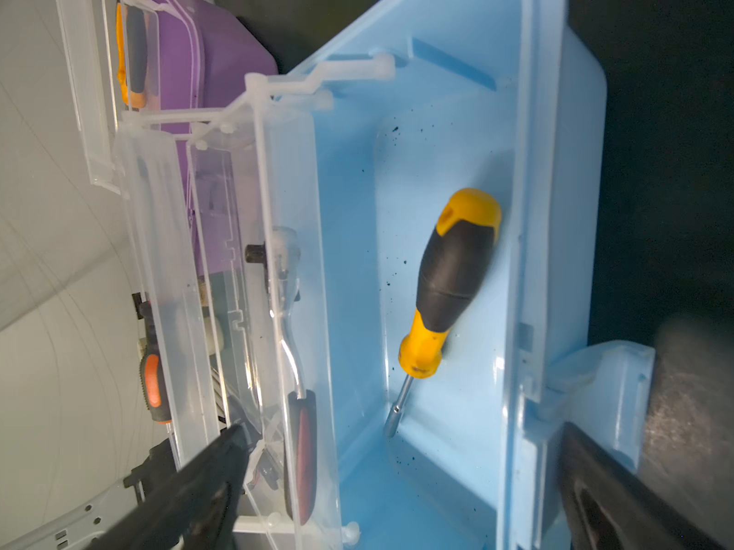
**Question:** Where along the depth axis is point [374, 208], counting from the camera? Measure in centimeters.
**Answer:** About 21.4 cm

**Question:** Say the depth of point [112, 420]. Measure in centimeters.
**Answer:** About 73.3 cm

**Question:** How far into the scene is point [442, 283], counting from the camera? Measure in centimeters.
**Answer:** About 14.7 cm

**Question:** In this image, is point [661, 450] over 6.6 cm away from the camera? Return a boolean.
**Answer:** True

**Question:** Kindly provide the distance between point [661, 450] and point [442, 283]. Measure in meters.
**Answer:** About 0.111 m

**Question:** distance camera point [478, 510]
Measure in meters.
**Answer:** About 0.189 m

